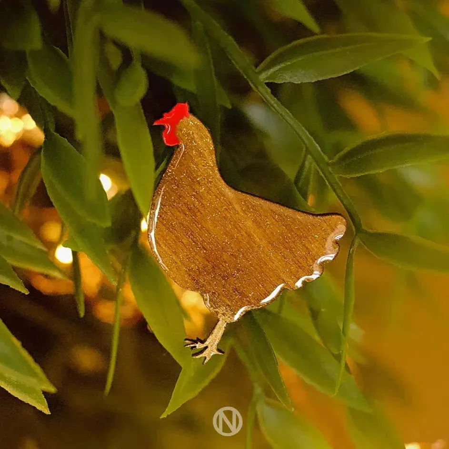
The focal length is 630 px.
Input: Tell me how wide the green leaf at (331, 55) is. (in centimetres) Just the number.
Output: 0.8
Input: Tell me the distance between the wooden chicken ornament at (228, 233) and the green leaf at (331, 55). (in centimetres) Just the number.
Output: 3.9
Input: Can you estimate how long the green leaf at (331, 55) is (centimetres)? Just the number.
Output: 3.2
Input: In this picture, how far from the camera is the green leaf at (331, 55) (centimetres)? Just the number.
Output: 12.0
